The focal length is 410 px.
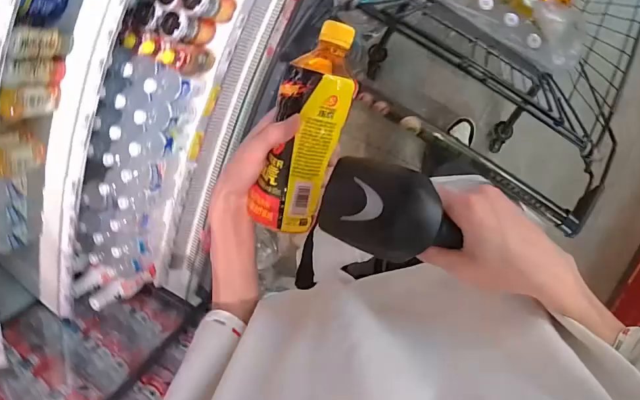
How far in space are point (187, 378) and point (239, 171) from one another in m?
0.196

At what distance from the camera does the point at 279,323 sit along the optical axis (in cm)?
37.9

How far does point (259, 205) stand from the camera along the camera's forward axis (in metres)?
0.374

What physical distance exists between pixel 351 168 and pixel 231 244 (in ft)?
0.555

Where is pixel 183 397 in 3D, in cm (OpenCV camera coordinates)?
(-11.7, 16.0, 29.1)

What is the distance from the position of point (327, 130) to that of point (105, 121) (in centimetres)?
94.4

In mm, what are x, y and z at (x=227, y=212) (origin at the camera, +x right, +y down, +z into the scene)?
(-94, 13, 404)

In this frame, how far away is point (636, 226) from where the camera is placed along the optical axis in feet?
3.995

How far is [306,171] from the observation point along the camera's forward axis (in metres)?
0.363

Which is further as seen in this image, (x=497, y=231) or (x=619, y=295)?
(x=619, y=295)

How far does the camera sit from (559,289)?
10.69 inches

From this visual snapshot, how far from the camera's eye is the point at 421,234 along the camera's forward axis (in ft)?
0.937

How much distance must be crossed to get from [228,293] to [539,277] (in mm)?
304

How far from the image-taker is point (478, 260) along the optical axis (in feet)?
0.944

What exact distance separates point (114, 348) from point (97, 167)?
2.235ft

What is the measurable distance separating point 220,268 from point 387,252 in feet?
0.643

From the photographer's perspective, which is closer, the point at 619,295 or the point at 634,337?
the point at 634,337

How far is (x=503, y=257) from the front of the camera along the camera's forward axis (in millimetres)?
274

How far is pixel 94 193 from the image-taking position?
107.6cm

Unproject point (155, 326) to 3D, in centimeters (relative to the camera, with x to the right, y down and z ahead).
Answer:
(-55.0, 40.8, 120.3)
